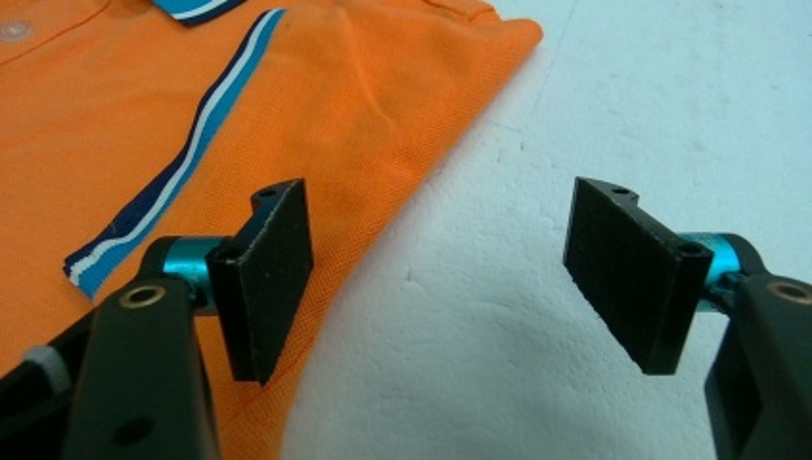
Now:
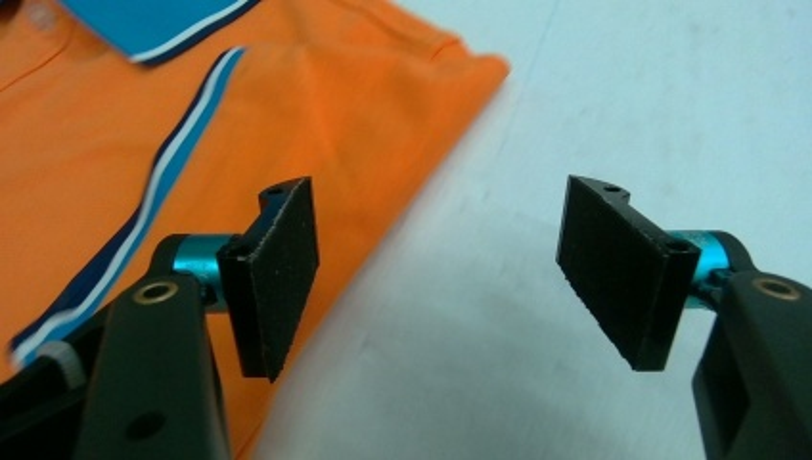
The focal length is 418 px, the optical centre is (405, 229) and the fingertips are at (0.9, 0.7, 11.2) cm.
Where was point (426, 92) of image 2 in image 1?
[464, 49]
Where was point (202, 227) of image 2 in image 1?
[248, 165]
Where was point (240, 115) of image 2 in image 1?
[284, 66]
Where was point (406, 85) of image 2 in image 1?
[445, 42]
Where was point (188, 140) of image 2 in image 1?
[233, 87]
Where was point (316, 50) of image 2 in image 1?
[357, 11]
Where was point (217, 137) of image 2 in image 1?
[262, 84]
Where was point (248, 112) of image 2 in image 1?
[291, 63]
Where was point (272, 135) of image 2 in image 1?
[316, 84]
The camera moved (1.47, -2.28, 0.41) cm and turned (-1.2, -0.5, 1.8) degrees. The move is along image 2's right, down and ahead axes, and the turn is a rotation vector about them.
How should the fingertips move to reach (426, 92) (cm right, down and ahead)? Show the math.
In image 1: (464, 49)
Lens distortion: small
Corrected for the turn = (464, 49) rotated by (1.2, 0.5, -1.8) degrees = (462, 36)
Parallax in y = 36 - 92 = -56 px
Pixels from centre = 36 - 229 = -193 px
Depth = (focal length × move down - pixels from centre × move ahead) / parallax = (418 × (-2.28) - (-193) × 0.41) / (-56) = (-953.04 - (-79.13)) / (-56) = -873.91 / (-56) = 15.6 cm
Right of the camera = (x - centre x) × depth / focal length = (426 - 405) × 15.6 / 418 = 0.8 cm
Down from the camera = (y - centre y) × depth / focal length = (92 - 229) × 15.6 / 418 = -5.1 cm
Offset = (right, down, depth) - fingertips = (0.8, -5.1, 15.6) - (0.9, 0.7, 11.2) = (-0.1, -5.8, 4.4) cm
Between the fingers? no
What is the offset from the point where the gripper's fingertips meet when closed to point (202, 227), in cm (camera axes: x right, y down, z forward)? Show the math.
In image 1: (248, 165)
Lens distortion: small
Corrected for the turn = (248, 165) rotated by (1.2, 0.5, -1.8) degrees = (250, 161)
Parallax in y = 161 - 227 = -66 px
Pixels from centre = 161 - 229 = -68 px
Depth = (focal length × move down - pixels from centre × move ahead) / parallax = (418 × (-2.28) - (-68) × 0.41) / (-66) = (-953.04 - (-27.88)) / (-66) = -925.16 / (-66) = 14.0 cm
Right of the camera = (x - centre x) × depth / focal length = (202 - 405) × 14.0 / 418 = -6.8 cm
Down from the camera = (y - centre y) × depth / focal length = (227 - 229) × 14.0 / 418 = -0.1 cm
Offset = (right, down, depth) - fingertips = (-6.8, -0.1, 14.0) - (0.9, 0.7, 11.2) = (-7.7, -0.8, 2.8) cm
Between the fingers? no
